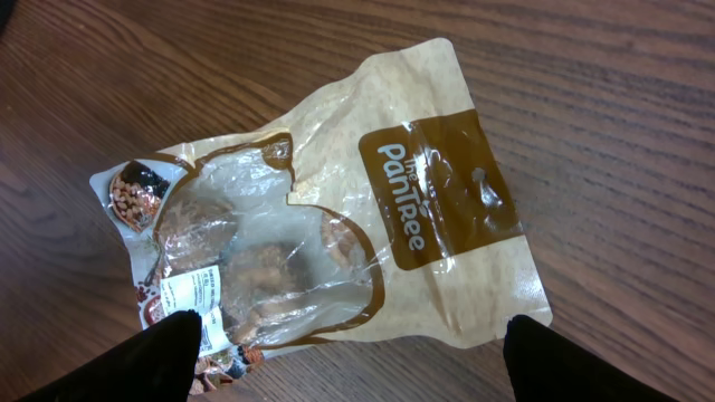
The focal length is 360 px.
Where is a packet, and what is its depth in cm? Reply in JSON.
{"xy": [321, 228], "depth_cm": 19.3}
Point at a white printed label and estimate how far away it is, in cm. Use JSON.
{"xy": [192, 288], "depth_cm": 20.4}
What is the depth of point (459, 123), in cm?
18.7
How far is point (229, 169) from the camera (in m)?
0.216
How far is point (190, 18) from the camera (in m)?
0.256
